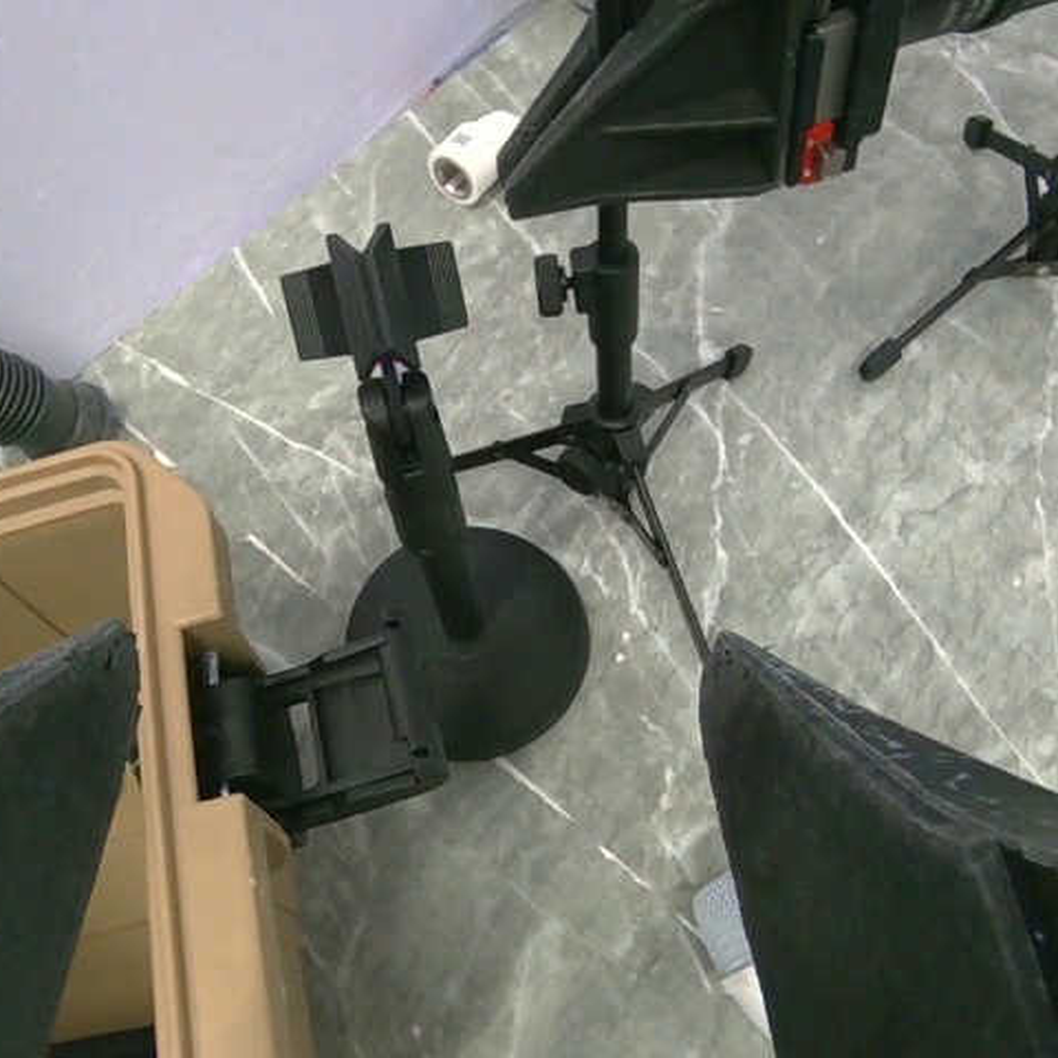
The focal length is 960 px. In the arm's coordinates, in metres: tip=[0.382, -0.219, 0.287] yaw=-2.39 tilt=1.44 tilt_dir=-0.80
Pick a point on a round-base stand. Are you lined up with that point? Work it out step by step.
Round-base stand: pixel (510, 673)
Where the gripper would land if lowered vertically: (532, 930)
Gap right in the image ≈ -0.005 m
Gap up in the image ≈ 0.102 m
Image right, in the arm's axes = (cos(yaw), sin(yaw)) = (cos(-2.39), sin(-2.39)) = (-0.731, -0.683)
Image up, in the arm's axes = (-sin(yaw), cos(yaw)) = (0.683, -0.731)
Move = gap right · image right + gap up · image up = -0.005 · (-0.731, -0.683) + 0.102 · (0.683, -0.731) = (0.073, -0.071) m
Goal = tip + move = (0.382, -0.219) + (0.073, -0.071) = (0.455, -0.290) m
Length of the move = √(0.073² + (-0.071)²) = 0.102 m
Lined up (within 0.02 m)? 0.102 ≥ 0.02, so no
